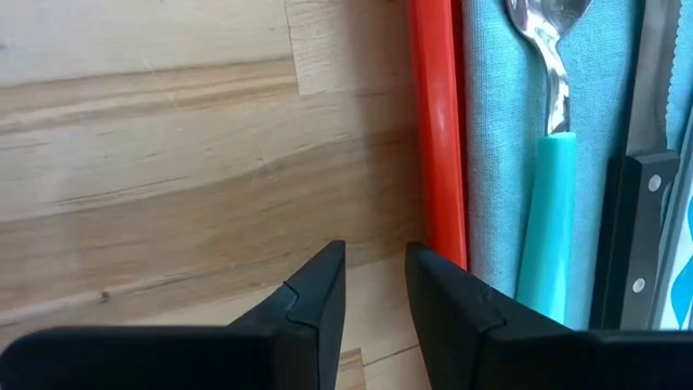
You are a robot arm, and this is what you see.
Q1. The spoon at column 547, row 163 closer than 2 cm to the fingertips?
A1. No.

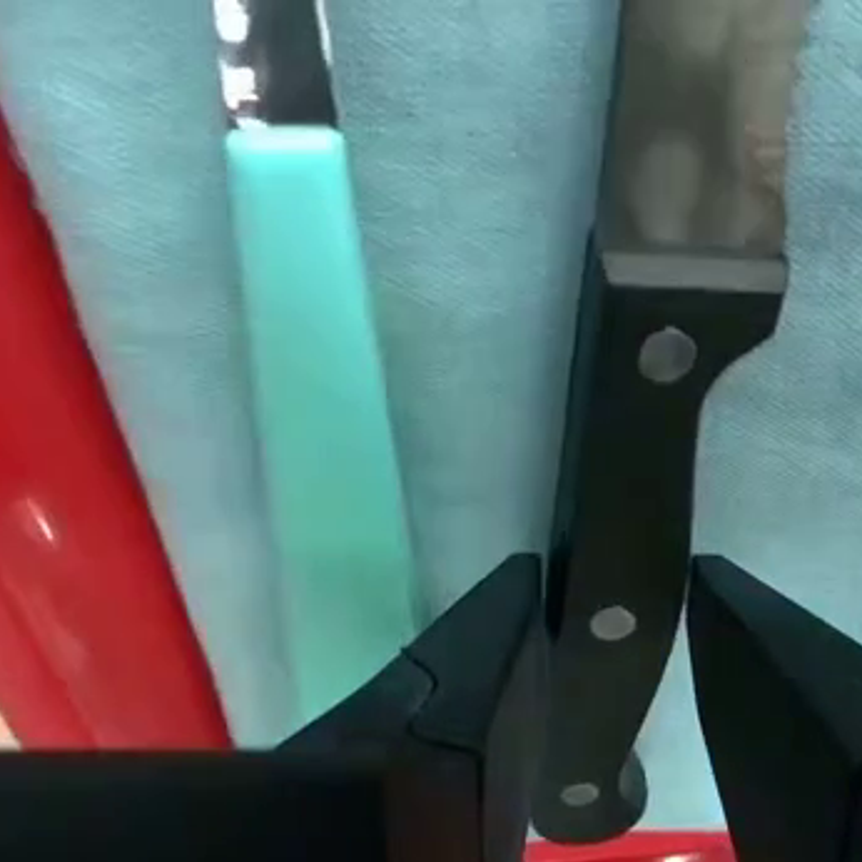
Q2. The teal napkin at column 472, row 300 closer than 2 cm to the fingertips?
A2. No.

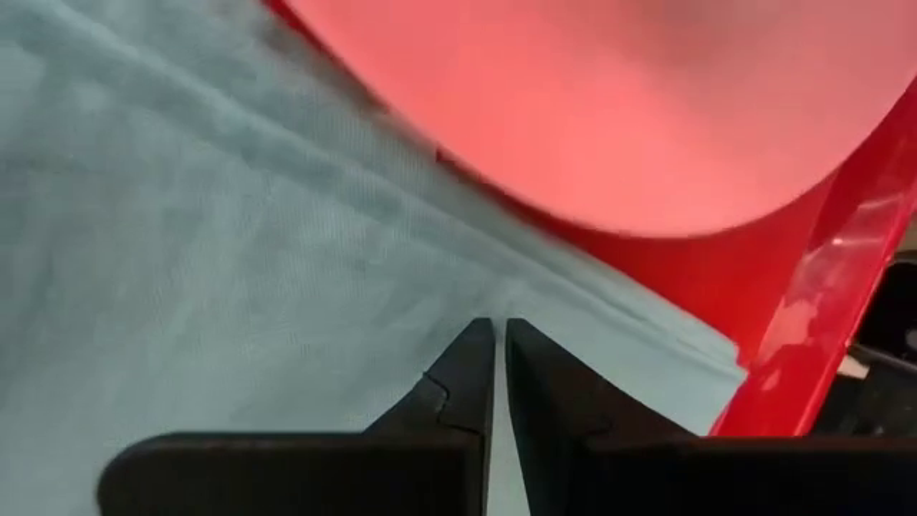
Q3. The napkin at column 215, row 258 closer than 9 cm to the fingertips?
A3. Yes.

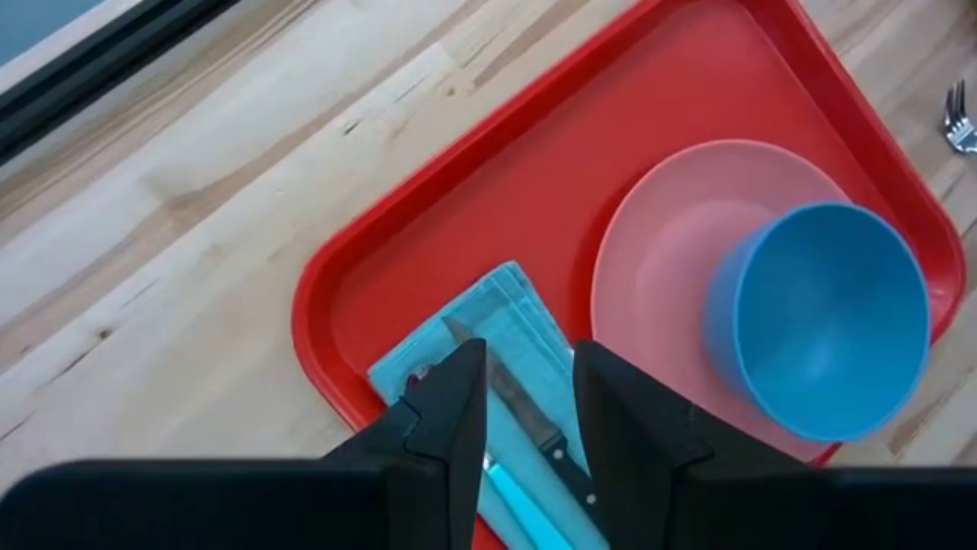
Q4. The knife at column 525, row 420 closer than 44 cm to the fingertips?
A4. Yes.

